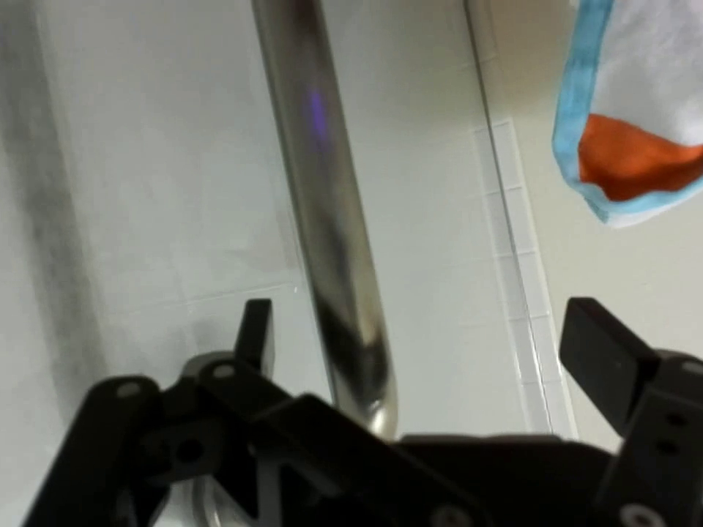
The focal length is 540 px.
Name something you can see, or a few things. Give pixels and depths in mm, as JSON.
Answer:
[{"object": "vertical silver bar handle", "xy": [323, 197], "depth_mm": 151}]

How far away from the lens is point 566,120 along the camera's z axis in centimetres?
42.3

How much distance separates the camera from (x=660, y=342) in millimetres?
885

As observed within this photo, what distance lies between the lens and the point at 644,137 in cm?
40.1

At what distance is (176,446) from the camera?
0.112 metres

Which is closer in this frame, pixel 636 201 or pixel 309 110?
pixel 309 110

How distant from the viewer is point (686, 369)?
120 mm

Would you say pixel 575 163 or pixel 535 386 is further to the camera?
pixel 535 386

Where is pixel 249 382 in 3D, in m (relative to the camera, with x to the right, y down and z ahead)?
(-0.021, 0.025, 0.111)

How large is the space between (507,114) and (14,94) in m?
0.848

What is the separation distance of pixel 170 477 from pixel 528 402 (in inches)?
38.38

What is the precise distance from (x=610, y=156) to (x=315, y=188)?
34.5 centimetres

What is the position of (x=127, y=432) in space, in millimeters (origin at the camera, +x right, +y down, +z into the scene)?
(-40, 30, 93)

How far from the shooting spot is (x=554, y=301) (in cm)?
93.5

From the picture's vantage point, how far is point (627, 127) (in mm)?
405

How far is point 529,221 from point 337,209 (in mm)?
839

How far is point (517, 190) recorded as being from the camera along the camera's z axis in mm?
933

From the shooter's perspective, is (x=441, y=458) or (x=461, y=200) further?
(x=461, y=200)
